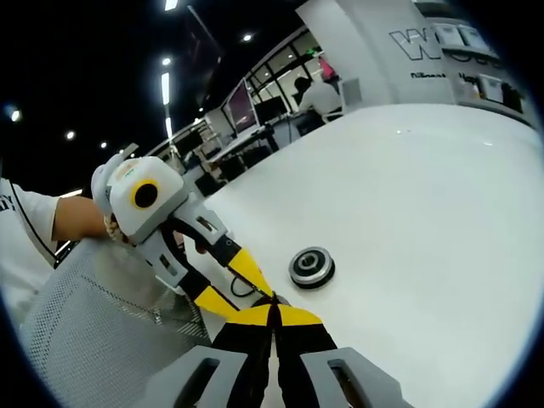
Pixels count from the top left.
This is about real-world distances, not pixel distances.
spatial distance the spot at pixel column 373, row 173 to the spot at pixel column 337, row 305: 0.226 m
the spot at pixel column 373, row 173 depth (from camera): 0.264 m
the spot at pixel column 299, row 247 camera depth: 0.212 m
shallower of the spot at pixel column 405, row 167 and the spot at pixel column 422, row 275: The spot at pixel column 422, row 275
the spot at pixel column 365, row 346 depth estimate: 0.094 m
